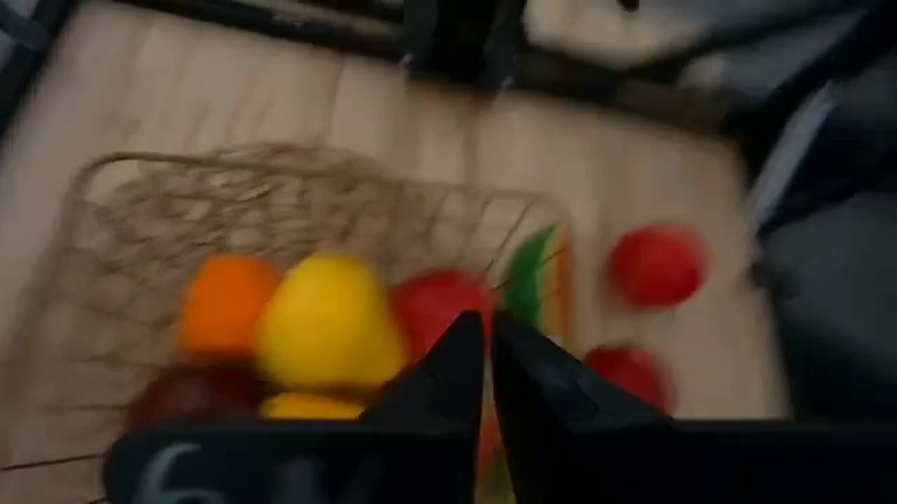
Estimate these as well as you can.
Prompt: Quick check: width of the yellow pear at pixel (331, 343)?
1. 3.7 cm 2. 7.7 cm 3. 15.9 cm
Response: 2

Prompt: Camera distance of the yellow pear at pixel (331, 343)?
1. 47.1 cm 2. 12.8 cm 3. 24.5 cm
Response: 3

